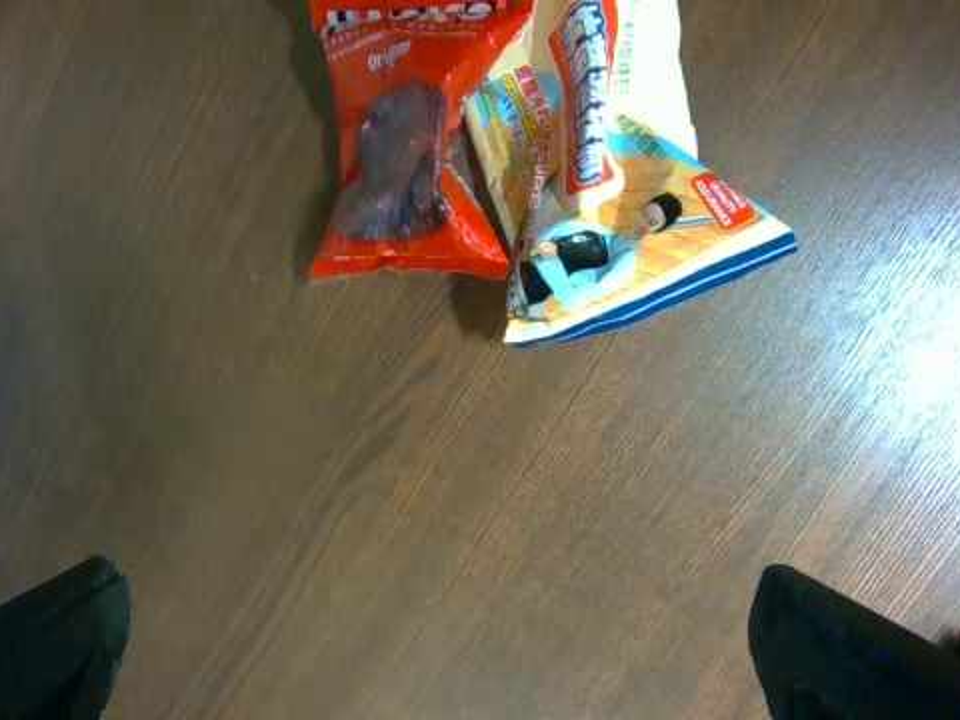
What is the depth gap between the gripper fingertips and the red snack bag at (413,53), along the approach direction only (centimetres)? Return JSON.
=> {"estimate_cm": 25.0}
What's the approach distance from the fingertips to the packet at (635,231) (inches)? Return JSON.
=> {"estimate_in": 8.6}
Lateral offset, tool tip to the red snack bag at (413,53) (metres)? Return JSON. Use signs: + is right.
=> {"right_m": -0.012}
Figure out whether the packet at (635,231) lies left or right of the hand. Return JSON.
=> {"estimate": "right"}
